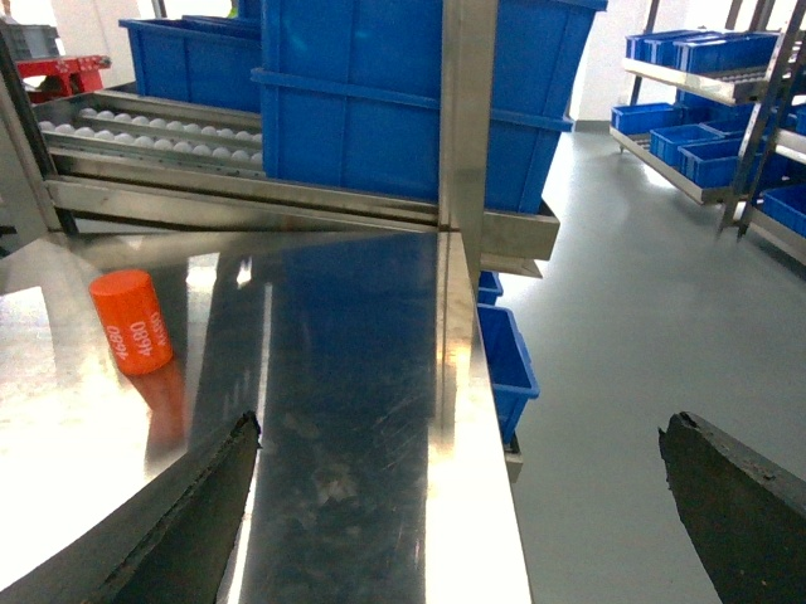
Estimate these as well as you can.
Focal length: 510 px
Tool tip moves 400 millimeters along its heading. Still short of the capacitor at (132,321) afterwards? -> no
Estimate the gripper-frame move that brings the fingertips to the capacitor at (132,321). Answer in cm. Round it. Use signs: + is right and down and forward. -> (-25, 15, 28)
